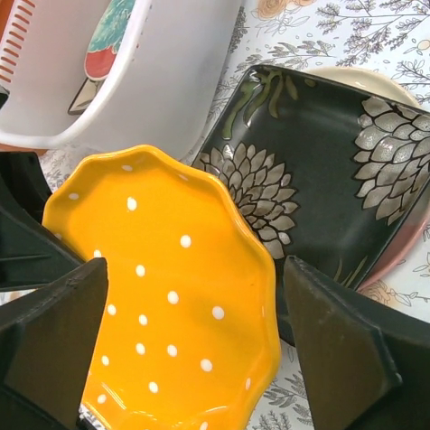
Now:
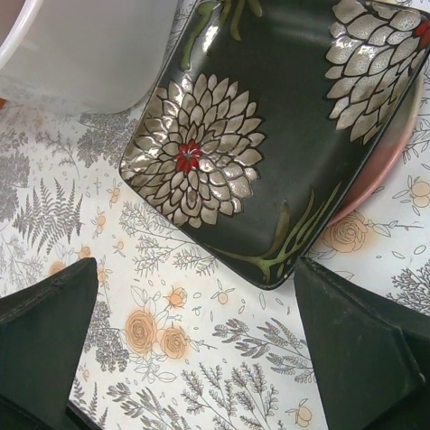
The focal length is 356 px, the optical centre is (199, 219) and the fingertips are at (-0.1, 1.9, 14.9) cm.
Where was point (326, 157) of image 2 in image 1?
[354, 231]
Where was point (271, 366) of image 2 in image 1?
[297, 416]
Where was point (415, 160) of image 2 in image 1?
out of view
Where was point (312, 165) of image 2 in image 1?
[341, 238]
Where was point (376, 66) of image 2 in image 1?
[399, 156]
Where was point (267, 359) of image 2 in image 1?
[294, 410]
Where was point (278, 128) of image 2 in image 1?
[310, 200]
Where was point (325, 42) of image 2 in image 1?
[354, 130]
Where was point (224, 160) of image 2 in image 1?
[260, 222]
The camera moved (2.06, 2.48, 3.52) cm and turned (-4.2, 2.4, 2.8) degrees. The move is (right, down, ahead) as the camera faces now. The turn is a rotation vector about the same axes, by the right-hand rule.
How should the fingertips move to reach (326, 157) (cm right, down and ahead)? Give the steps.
Match in image 1: (354, 231)
Lens distortion: small
Without the rotation = (354, 231) rotated by (4.2, -2.4, -2.8) degrees = (336, 198)
Shift in y = 198 - 157 = 41 px
Pixels from centre = 198 - 219 = -21 px
Depth = (focal length * move down - pixels from centre * move ahead) / shift = (356 * 2.48 - (-21) * 3.52) / 41 = (882.88 - (-73.92)) / 41 = 956.8 / 41 = 23.3 cm
Right of the camera = (x - centre x) * depth / focal length = (326 - 199) * 23.3 / 356 = 8.3 cm
Down from the camera = (y - centre y) * depth / focal length = (157 - 219) * 23.3 / 356 = -4.1 cm
Offset = (right, down, depth) - fingertips = (8.3, -4.1, 23.3) - (-0.1, 1.9, 14.9) = (8.4, -6.0, 8.4) cm
If I closed now, would that point be between the fingertips? no
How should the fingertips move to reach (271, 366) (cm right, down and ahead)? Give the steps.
Match in image 1: (297, 416)
Lens distortion: small, but the parallax is too slight for a reliable depth
Depth: about 25.8 cm
Right of the camera = (x - centre x) * depth / focal length = (271 - 199) * 25.8 / 356 = 5.2 cm
Down from the camera = (y - centre y) * depth / focal length = (366 - 219) * 25.8 / 356 = 10.7 cm
Offset = (right, down, depth) - fingertips = (5.2, 10.7, 25.8) - (-0.1, 1.9, 14.9) = (5.3, 8.8, 10.9) cm
If I closed now, would that point be between the fingertips? no
